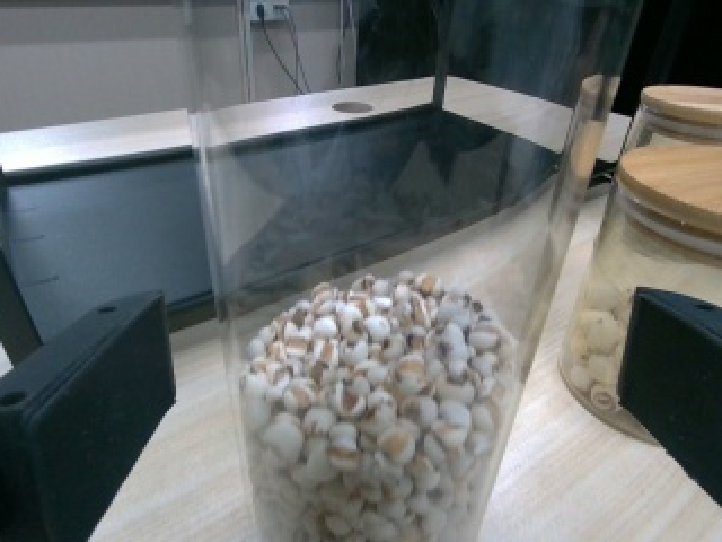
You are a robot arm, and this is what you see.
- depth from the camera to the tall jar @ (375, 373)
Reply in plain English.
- Its depth is about 79 millimetres.
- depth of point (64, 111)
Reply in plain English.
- Its depth is about 1632 millimetres.
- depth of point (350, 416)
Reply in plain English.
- Its depth is about 82 millimetres.
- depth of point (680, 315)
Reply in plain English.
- Its depth is about 76 millimetres.
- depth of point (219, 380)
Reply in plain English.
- Its depth is about 199 millimetres.
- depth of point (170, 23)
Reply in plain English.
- Its depth is about 1704 millimetres.
